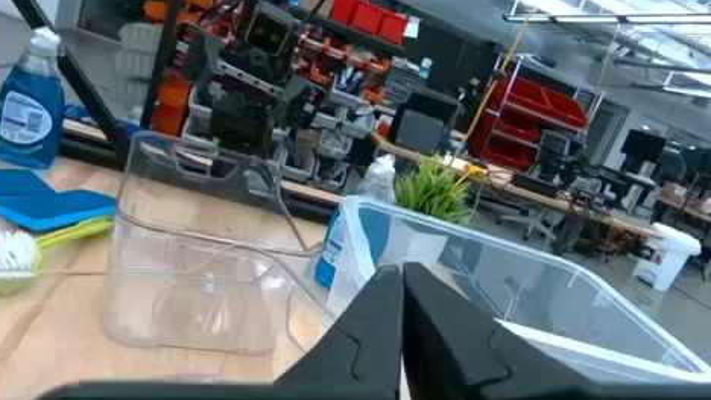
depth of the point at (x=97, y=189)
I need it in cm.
61

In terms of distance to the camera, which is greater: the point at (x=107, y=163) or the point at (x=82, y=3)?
point at (x=82, y=3)

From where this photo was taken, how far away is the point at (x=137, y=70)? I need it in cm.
247

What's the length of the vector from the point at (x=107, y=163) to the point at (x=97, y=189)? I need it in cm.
8

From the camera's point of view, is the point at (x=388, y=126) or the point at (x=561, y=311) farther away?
point at (x=388, y=126)

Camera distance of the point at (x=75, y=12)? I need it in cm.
430

